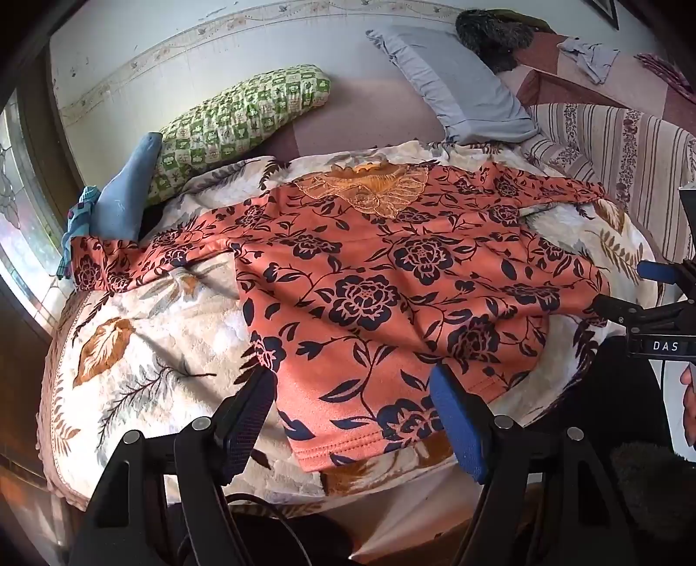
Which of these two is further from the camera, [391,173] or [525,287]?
[391,173]

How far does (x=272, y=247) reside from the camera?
0.41 meters

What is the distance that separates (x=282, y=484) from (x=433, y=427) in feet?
0.54

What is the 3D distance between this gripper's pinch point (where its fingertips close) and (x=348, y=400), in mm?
90

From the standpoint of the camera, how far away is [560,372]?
26.1cm

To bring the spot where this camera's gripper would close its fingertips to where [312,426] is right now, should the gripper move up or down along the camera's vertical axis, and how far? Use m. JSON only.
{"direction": "down", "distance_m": 0.075}

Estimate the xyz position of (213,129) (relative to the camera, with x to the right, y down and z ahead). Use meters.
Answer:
(-0.380, -0.459, 0.573)

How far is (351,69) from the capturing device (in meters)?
0.77

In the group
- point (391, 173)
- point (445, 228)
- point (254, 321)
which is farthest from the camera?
point (391, 173)

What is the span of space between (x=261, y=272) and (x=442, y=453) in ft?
1.09

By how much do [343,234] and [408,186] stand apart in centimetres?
21.9

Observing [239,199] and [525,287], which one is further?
[239,199]

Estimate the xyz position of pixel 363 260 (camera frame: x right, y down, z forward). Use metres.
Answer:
(0.019, -0.049, 0.384)

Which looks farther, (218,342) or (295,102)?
(295,102)

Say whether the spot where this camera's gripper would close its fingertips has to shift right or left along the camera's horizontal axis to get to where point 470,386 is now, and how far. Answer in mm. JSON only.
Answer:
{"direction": "right", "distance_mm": 104}

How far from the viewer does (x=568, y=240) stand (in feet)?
1.28

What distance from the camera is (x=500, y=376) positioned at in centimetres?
21.4

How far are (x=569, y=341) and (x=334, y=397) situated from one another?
1.006 feet

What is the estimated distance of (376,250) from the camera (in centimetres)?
39.9

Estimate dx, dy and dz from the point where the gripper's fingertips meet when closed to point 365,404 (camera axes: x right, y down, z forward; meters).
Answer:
(0.012, 0.052, 0.072)

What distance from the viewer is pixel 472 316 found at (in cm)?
26.6

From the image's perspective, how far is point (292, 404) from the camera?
0.22 metres

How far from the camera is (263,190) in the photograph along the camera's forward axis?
617 mm

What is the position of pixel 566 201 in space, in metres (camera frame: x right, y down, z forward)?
(0.513, -0.221, 0.458)

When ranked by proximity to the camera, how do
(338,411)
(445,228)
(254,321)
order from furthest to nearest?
(445,228) → (254,321) → (338,411)

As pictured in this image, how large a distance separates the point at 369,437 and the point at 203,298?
1.020 ft

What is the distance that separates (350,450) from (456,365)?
4.66 inches
